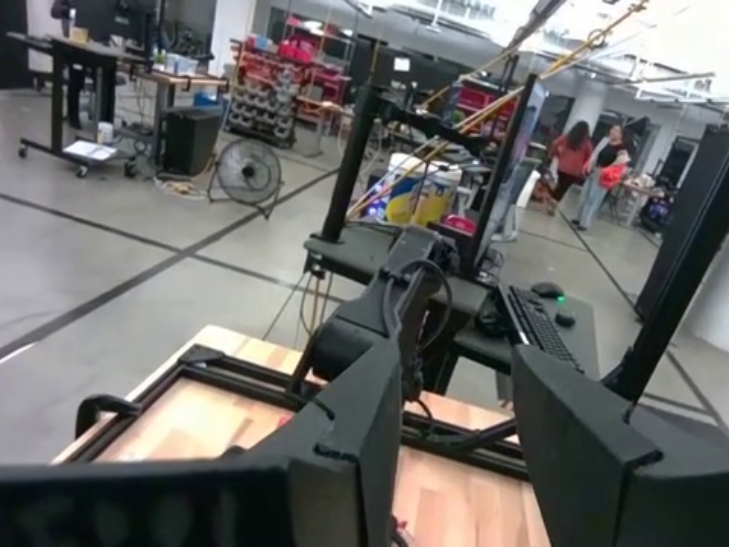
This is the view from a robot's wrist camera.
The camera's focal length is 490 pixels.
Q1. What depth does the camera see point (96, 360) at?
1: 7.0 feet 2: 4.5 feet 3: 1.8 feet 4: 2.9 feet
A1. 1: 7.0 feet

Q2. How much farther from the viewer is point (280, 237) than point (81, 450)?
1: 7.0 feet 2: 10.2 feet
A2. 2: 10.2 feet

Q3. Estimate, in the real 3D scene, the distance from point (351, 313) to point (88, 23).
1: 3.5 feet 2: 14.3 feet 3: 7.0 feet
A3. 2: 14.3 feet

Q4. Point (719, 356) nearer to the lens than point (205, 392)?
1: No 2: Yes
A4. 1: No

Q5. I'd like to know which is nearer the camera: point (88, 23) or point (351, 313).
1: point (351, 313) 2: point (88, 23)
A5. 1: point (351, 313)

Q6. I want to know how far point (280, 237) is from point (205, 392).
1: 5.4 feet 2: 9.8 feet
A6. 2: 9.8 feet

